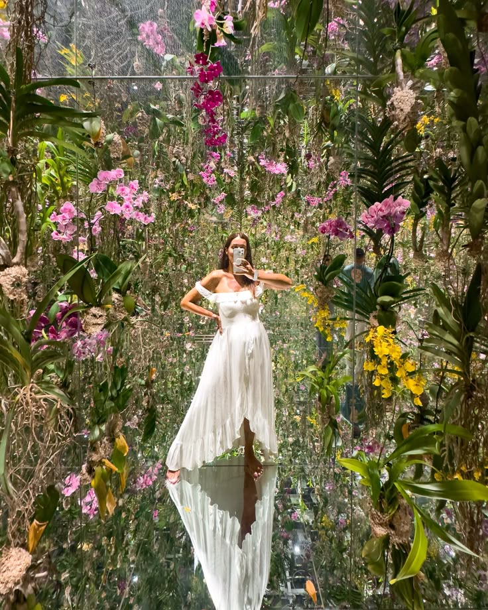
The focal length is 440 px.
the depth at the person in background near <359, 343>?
3.95 m.
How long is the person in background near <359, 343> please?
1.68 m.
